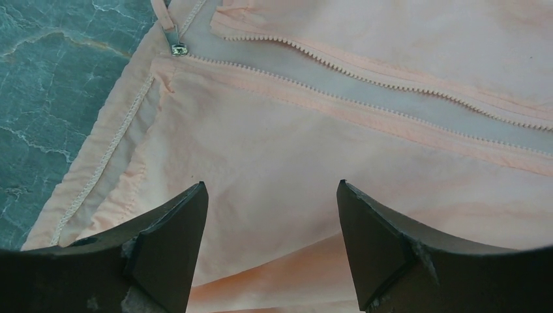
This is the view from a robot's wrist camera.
Question: Depth to point (280, 237), please. (Unit: centimeters) Roughly is fine.
Answer: 17 centimetres

Question: How long would a straight line from the slider at pixel (177, 49) to point (464, 53) be? (Unit: centimeters) Roughly is fine.
Answer: 22 centimetres

Question: So how far away from us is the slider at pixel (177, 49) in this picture? (Unit: centimeters) Roughly is fine.
Answer: 21 centimetres

Question: How far does the camera sit from point (464, 53)? (Unit: centimeters) Roughly is fine.
Answer: 21 centimetres

Question: What's the camera's distance to point (366, 79)? (Unit: centimeters) Roughly is fine.
Answer: 21 centimetres

Question: What distance separates point (439, 23) from the camera? (Unit: centimeters) Roughly is fine.
Answer: 22 centimetres

Question: From the viewpoint of this shot, is point (53, 137) under 8 centimetres away? True or false?
Answer: False

Question: how far away is point (214, 30) from the camera in this shot
(Unit: centimeters) Roughly is fine.
Answer: 21 centimetres

